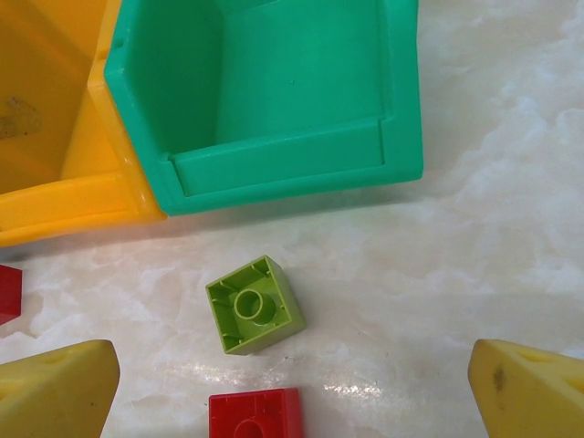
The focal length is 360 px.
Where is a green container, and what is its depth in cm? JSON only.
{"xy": [252, 100], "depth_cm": 22.2}
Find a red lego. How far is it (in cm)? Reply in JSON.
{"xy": [262, 414], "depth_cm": 13.7}
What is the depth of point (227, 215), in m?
0.20
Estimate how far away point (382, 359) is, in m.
0.15
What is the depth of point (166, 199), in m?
0.17
